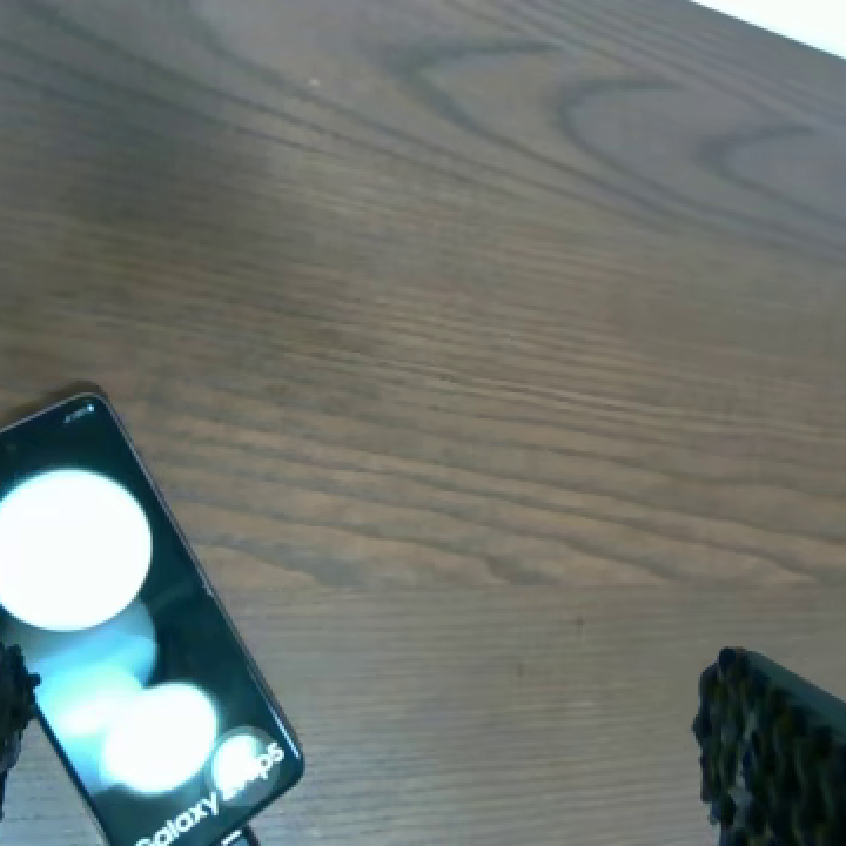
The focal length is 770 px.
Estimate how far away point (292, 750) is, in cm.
28.2
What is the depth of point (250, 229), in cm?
32.3
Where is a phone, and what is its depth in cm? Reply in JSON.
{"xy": [69, 555], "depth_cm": 26.4}
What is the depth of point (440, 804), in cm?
30.6
